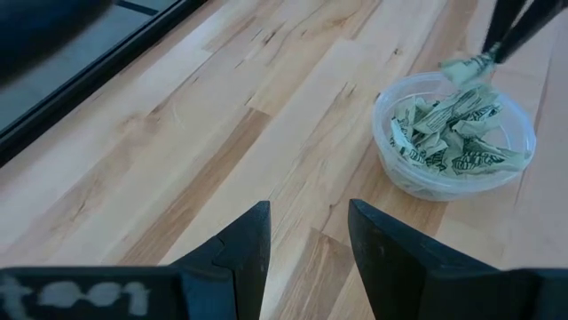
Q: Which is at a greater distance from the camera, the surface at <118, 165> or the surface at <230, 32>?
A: surface at <230, 32>
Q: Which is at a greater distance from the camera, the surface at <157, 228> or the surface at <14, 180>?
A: surface at <14, 180>
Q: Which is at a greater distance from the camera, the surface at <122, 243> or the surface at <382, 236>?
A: surface at <122, 243>
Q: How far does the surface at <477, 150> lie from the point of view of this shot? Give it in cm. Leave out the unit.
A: 19.3
